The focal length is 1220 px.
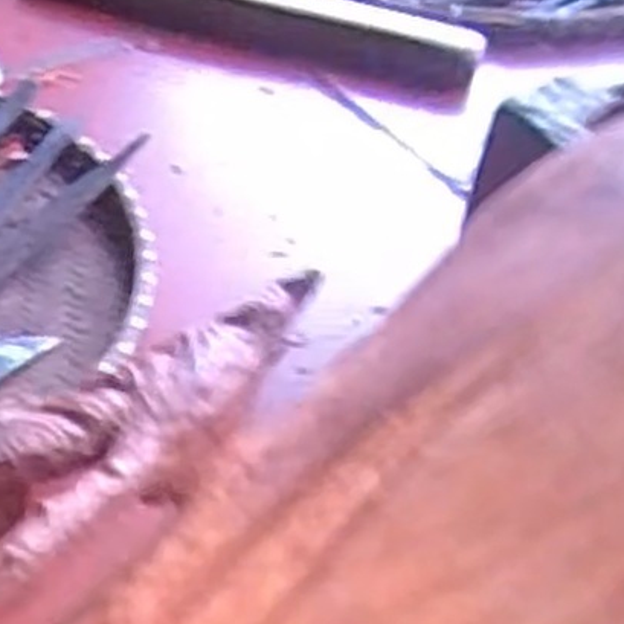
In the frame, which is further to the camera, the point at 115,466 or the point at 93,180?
the point at 93,180

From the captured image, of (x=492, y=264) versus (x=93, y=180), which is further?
(x=93, y=180)

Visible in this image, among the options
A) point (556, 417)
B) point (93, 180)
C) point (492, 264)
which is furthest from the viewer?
point (93, 180)

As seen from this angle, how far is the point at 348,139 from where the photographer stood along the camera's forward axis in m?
0.731

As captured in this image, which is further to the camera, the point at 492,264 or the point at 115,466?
the point at 492,264

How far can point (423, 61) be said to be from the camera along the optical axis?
0.776 m

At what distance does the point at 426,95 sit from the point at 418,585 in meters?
0.583

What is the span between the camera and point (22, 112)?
692 mm

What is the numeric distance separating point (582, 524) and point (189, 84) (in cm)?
58.0

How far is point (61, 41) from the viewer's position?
2.608ft

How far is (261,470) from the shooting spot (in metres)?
0.250

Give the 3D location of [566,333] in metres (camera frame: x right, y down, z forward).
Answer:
(0.050, 0.004, 0.244)

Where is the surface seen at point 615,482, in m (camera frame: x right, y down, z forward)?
(0.055, 0.031, 0.229)

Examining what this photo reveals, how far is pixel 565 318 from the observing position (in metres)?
0.246

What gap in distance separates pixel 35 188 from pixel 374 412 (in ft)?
1.471

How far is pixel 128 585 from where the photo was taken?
237mm

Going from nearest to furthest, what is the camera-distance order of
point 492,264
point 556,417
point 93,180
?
point 556,417, point 492,264, point 93,180

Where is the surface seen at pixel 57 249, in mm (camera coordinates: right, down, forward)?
(-133, -33, 628)

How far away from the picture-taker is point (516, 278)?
26.2cm

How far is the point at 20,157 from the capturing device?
26.51 inches

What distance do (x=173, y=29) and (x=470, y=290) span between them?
583 millimetres

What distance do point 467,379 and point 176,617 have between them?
7.3 cm

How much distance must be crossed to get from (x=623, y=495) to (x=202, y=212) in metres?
0.489
